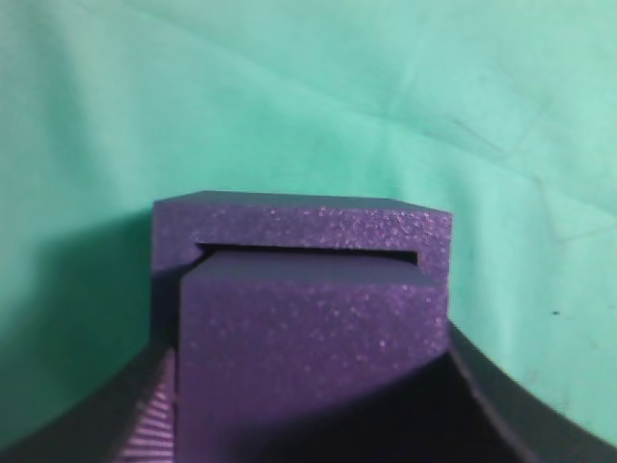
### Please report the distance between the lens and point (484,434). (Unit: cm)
7.1 cm

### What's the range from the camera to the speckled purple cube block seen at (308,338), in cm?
8.8 cm

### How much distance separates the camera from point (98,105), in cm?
21.5 cm

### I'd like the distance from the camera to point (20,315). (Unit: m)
0.218 m

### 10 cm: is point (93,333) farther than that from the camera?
yes

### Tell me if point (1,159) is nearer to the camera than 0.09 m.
no

